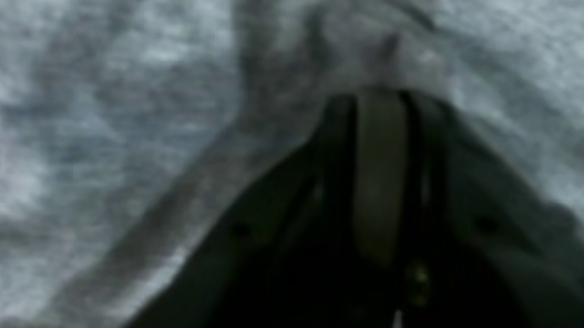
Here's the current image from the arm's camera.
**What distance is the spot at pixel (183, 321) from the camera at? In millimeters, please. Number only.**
73

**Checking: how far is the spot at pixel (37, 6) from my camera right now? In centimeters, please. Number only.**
12.6

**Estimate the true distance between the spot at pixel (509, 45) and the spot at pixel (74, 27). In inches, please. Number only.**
3.3

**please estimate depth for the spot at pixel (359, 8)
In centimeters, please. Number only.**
11.8

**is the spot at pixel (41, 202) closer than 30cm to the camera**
yes

